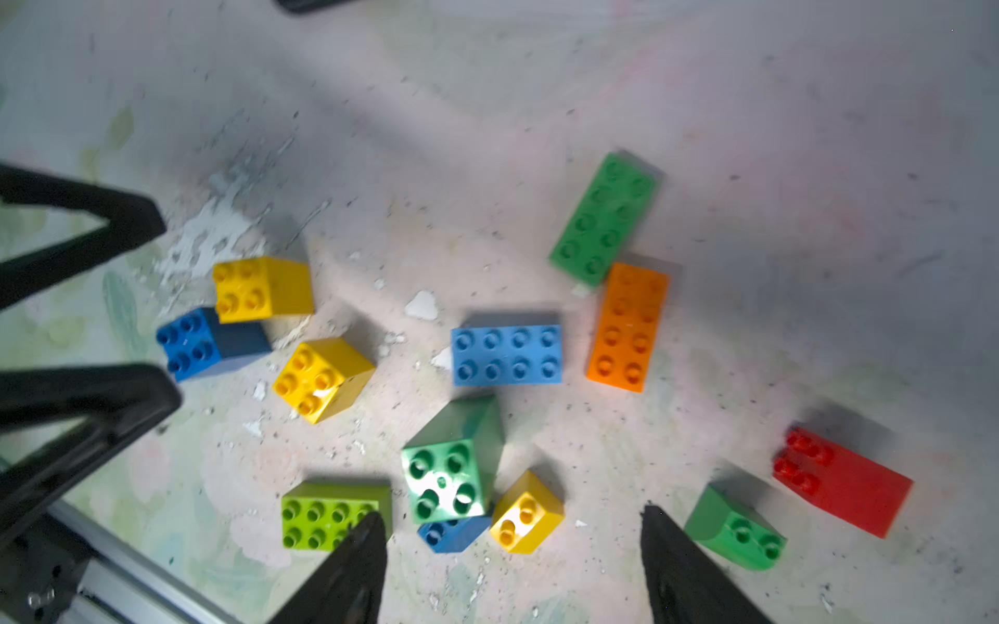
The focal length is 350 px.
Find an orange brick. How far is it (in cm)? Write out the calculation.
Pixel: (627, 326)
Edges: (598, 320), (656, 334)
Apparent span = sqrt((656 - 598)^2 + (334 - 320)^2) = 60 px
True span: about 3.3 cm
Distance from the camera = focal length * true span / apparent span = 350 * 3.3 / 60 = 19.2 cm
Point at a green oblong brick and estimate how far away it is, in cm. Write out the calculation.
Pixel: (605, 216)
Edges: (579, 202), (633, 233)
Apparent span = sqrt((633 - 579)^2 + (233 - 202)^2) = 62 px
True span: about 3.4 cm
Distance from the camera = focal length * true span / apparent span = 350 * 3.4 / 62 = 19.2 cm
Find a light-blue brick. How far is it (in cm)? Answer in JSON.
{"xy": [508, 355], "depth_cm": 20.4}
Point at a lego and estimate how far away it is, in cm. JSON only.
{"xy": [449, 469], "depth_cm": 14.5}
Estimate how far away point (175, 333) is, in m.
0.199
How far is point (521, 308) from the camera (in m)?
0.222
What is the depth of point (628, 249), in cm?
21.5
